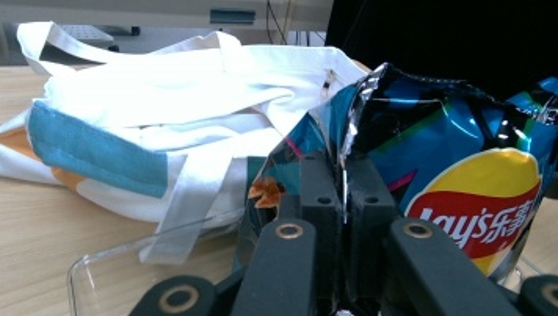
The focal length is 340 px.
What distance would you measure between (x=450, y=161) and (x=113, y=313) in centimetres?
23.0

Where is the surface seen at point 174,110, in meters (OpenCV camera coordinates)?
(-0.113, -0.052, 0.376)

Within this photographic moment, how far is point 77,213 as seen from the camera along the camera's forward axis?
288 millimetres

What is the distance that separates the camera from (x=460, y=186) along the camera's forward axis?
0.112 metres

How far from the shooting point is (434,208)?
116 mm

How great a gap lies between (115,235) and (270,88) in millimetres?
231

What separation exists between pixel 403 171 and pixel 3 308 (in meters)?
0.258

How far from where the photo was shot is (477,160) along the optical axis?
10.6 cm

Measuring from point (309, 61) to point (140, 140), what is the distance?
205mm

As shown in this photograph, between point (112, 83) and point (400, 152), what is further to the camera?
point (112, 83)

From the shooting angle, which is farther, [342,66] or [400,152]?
[342,66]

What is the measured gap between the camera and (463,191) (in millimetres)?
113

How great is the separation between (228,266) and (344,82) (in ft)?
0.760

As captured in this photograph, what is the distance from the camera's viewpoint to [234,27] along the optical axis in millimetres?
1564

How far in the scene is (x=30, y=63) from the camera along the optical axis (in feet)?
1.011

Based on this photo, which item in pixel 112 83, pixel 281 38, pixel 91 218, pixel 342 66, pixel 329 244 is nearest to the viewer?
pixel 329 244

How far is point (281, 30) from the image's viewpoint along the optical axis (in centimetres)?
167.2

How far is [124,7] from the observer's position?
1.327 m

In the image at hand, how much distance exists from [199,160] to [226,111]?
0.206 meters

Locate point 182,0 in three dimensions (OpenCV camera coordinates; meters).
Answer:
(-0.391, -0.641, 1.399)

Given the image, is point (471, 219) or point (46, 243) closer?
point (471, 219)

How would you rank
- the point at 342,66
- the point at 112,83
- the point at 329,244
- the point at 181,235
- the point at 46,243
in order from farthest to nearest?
the point at 342,66 → the point at 112,83 → the point at 46,243 → the point at 181,235 → the point at 329,244

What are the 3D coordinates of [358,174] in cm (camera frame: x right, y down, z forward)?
(2.2, 0.4, 9.2)
